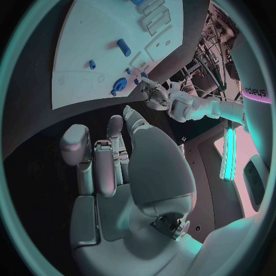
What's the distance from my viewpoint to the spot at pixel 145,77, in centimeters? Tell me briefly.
The spot at pixel 145,77 sits 29.6 centimeters from the camera.
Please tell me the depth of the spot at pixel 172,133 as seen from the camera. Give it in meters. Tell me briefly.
The spot at pixel 172,133 sits 2.542 meters from the camera.
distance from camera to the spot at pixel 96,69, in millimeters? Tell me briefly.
The depth of the spot at pixel 96,69 is 147 millimeters.
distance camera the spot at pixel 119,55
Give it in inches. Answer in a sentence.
From where the picture was taken, the spot at pixel 119,55 is about 6.3 inches away.
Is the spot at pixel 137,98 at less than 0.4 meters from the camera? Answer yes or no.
no
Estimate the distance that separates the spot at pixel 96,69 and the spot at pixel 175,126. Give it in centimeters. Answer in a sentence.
The straight-line distance between the spot at pixel 96,69 and the spot at pixel 175,126 is 274.9 centimeters.
